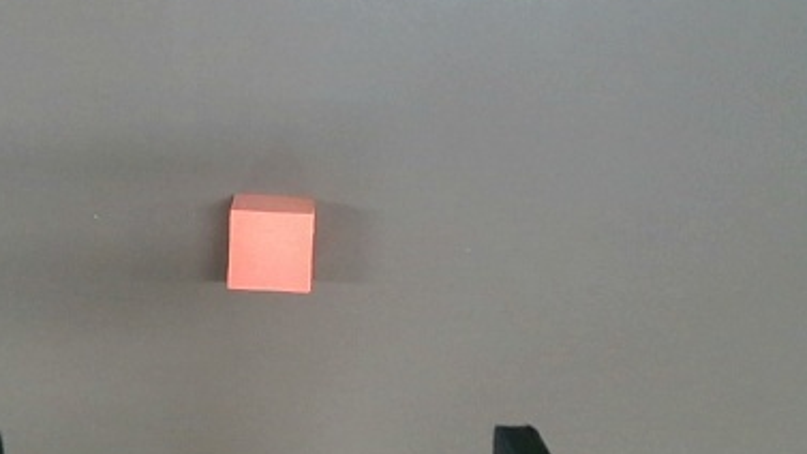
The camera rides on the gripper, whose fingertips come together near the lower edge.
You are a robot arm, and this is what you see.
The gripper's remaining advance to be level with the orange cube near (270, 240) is 43.8 centimetres.
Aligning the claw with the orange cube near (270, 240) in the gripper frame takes 1.0 centimetres to the left and 6.3 centimetres down.
